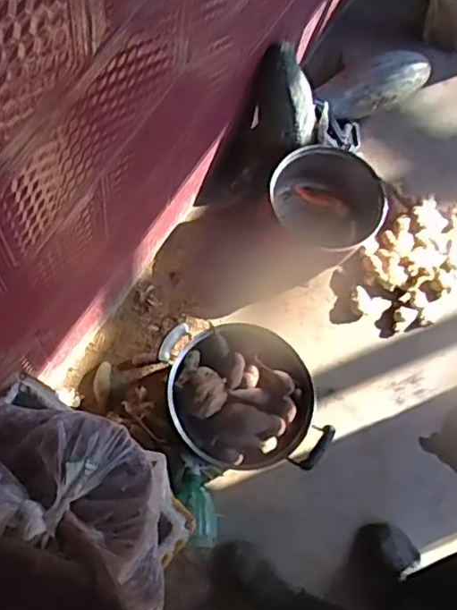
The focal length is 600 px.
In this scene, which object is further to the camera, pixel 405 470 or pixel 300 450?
pixel 405 470

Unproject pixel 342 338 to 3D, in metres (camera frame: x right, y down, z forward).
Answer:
(0.247, 0.083, 1.430)

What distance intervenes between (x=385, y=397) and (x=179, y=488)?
51.1 cm

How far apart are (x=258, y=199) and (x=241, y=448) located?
64.3 centimetres

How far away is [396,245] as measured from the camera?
149.2 centimetres

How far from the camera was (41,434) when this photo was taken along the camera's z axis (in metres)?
0.555

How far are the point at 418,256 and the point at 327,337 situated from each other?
292 mm

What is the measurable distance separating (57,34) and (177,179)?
718 mm

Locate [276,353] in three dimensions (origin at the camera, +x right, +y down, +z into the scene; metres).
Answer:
(0.086, 0.098, 1.181)

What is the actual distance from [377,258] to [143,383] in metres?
0.619

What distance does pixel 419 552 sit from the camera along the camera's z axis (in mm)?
1274

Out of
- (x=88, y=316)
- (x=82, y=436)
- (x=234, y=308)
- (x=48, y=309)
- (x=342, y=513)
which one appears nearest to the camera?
(x=82, y=436)

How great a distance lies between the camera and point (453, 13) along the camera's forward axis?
5.777ft

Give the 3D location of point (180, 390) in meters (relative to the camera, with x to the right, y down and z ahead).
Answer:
(-0.092, 0.162, 1.112)

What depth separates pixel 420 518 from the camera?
133.2 centimetres

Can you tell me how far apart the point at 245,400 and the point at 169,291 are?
34.3 cm

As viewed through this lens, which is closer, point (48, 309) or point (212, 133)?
point (48, 309)

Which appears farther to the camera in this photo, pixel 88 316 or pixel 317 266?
pixel 317 266

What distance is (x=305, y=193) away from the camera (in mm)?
1495

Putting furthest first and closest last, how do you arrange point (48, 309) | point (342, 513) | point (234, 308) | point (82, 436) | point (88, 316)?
1. point (234, 308)
2. point (342, 513)
3. point (88, 316)
4. point (48, 309)
5. point (82, 436)

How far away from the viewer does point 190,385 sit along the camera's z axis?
1.116 metres

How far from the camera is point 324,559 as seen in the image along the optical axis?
1.240 meters

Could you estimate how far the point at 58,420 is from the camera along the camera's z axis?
1.845 feet
